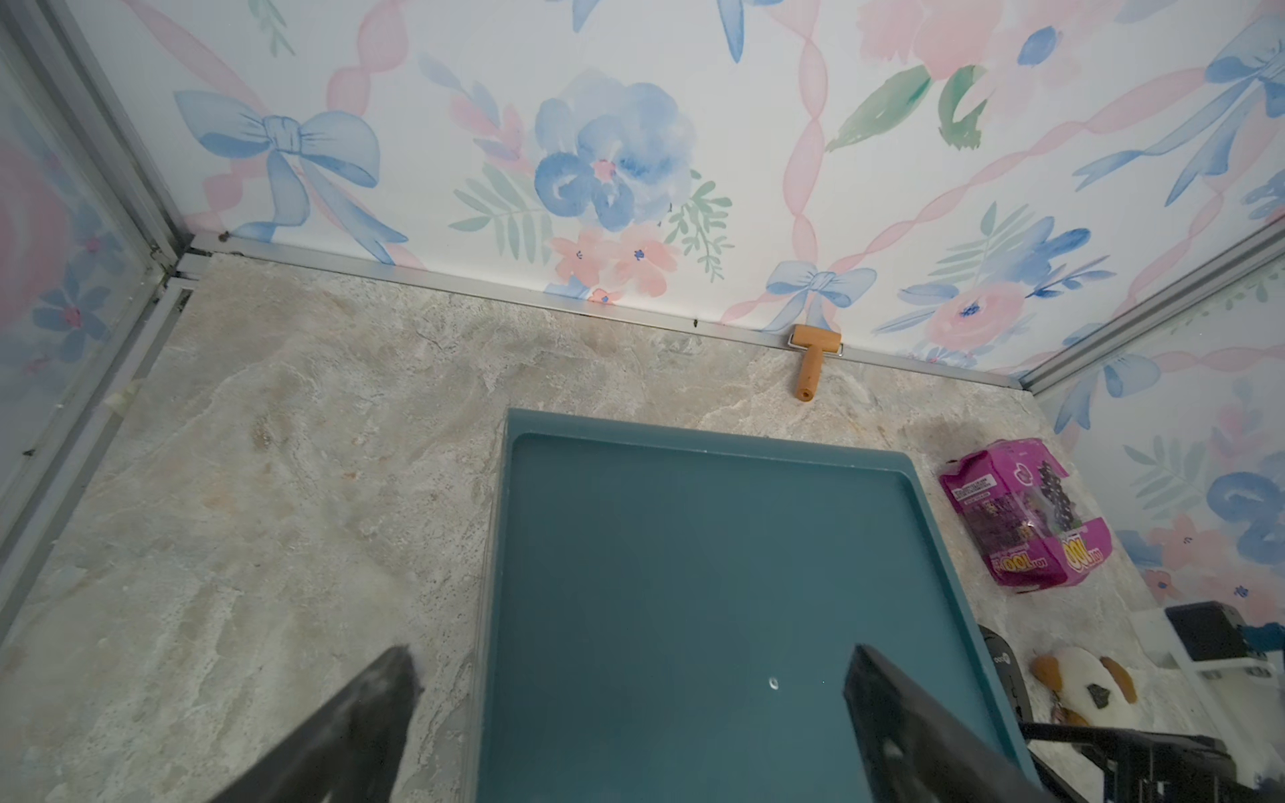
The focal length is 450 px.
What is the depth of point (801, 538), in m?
0.188
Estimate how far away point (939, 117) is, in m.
0.421
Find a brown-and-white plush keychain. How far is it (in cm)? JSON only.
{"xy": [1079, 677], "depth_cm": 44.9}
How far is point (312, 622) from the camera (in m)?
0.297
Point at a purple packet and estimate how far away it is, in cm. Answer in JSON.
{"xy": [1022, 514], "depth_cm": 48.9}
